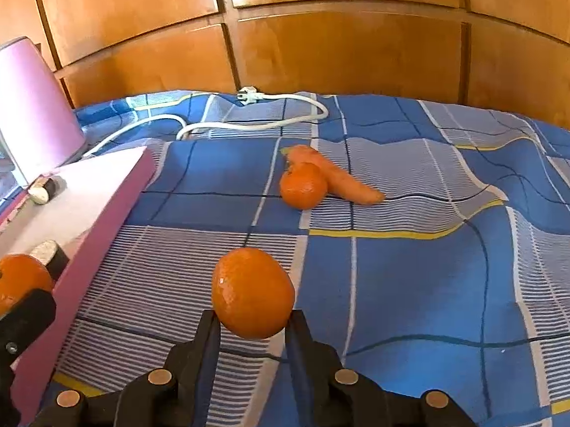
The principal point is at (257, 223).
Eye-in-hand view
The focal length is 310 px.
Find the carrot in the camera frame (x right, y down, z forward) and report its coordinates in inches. (2.9, -1.7, 9.5)
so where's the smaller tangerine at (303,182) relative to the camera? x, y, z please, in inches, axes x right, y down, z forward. (1.6, -1.6, 9.2)
